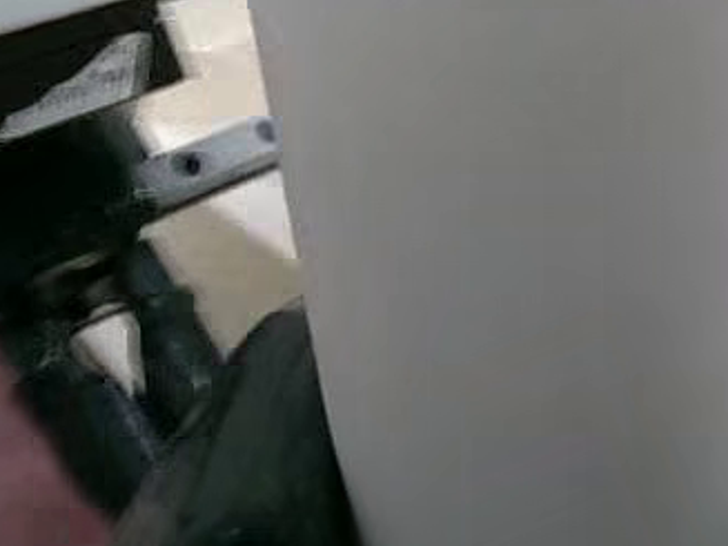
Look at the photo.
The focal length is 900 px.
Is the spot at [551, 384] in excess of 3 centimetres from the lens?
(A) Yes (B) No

(A)

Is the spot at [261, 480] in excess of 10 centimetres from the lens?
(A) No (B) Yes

(A)

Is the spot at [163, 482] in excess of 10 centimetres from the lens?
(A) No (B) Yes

(A)

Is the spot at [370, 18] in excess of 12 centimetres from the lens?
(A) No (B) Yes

(A)

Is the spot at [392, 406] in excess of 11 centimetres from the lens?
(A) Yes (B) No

(B)

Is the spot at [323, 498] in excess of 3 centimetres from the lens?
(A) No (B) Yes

(B)

